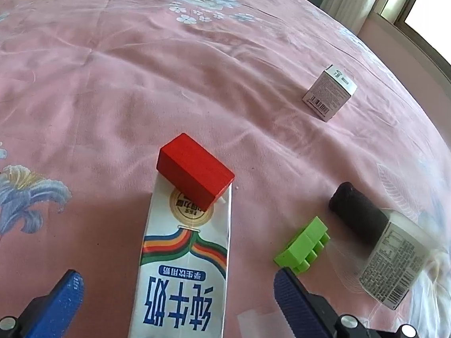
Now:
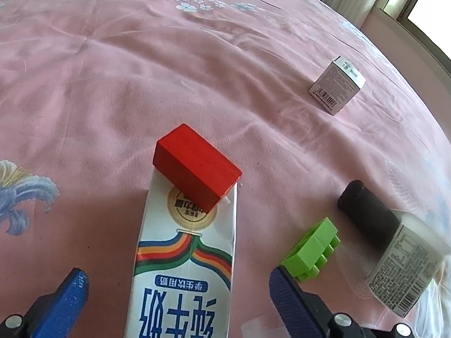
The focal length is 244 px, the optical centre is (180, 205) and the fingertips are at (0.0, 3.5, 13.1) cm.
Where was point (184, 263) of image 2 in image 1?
[184, 255]
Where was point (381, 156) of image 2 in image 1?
[374, 160]
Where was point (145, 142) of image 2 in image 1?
[149, 150]
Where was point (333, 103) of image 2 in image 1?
[325, 110]
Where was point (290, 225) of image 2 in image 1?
[283, 225]
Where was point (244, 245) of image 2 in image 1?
[239, 242]
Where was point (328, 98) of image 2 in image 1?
[321, 105]
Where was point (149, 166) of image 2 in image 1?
[152, 171]
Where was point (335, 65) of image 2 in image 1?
[327, 73]
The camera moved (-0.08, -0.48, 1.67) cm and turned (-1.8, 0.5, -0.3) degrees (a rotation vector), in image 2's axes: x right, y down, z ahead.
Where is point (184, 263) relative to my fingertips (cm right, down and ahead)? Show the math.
In image 1: (184, 255)
Lens distortion: small
With the camera's turn undone = (184, 255) rotated by (1.8, -0.5, 0.3) degrees = (182, 247)
Disparity in y = 247 - 263 = -16 px
Pixels from centre = 247 - 205 = 42 px
Depth = (focal length * move down - pixels from centre * move ahead) / disparity = (244 * (-0.48) - 42 * 1.67) / (-16) = (-117.12 - 70.14) / (-16) = -187.26 / (-16) = 11.7 cm
Right of the camera = (x - centre x) * depth / focal length = (184 - 180) * 11.7 / 244 = 0.2 cm
Down from the camera = (y - centre y) * depth / focal length = (263 - 205) * 11.7 / 244 = 2.8 cm
From the fingertips = (right, down, depth) - fingertips = (0.2, 2.8, 11.7) - (0.0, 3.5, 13.1) = (0.2, -0.7, -1.4) cm
Between the fingers? yes
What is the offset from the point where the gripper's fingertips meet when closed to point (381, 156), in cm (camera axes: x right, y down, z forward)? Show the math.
In image 1: (374, 160)
Lens distortion: too large to triangulate
Depth: about 21.2 cm
Right of the camera: about 23.9 cm
Down from the camera: about -5.7 cm
From the fingertips = (right, down, depth) - fingertips = (23.9, -5.7, 21.2) - (0.0, 3.5, 13.1) = (23.9, -9.2, 8.1) cm
Between the fingers? no
